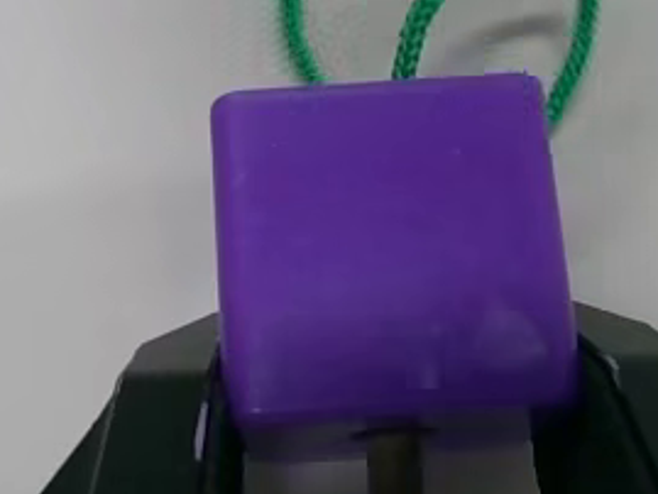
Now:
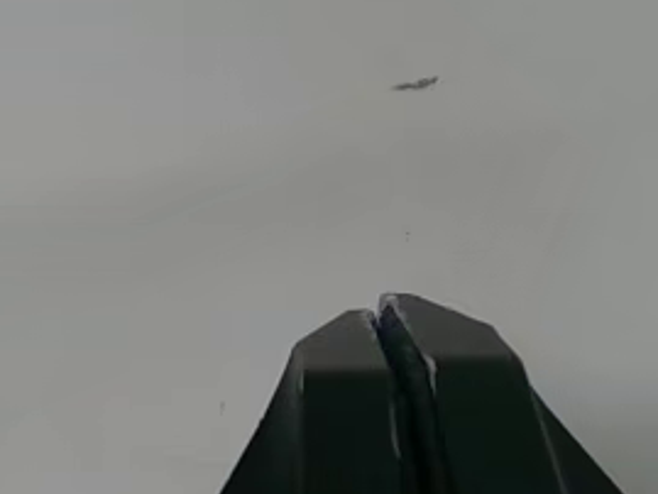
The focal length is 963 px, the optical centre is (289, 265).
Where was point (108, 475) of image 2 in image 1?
out of view
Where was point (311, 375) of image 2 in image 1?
on the gripper
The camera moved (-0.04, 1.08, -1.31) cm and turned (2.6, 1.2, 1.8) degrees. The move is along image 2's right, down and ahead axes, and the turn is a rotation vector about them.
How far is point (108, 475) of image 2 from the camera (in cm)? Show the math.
Same point in image 1: out of view, so can't triangulate
Estimated depth ≈ 11.6 cm
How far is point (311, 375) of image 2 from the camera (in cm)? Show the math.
Same point in image 1: it moves with the camera, so can't triangulate
Estimated depth ≈ 7.3 cm
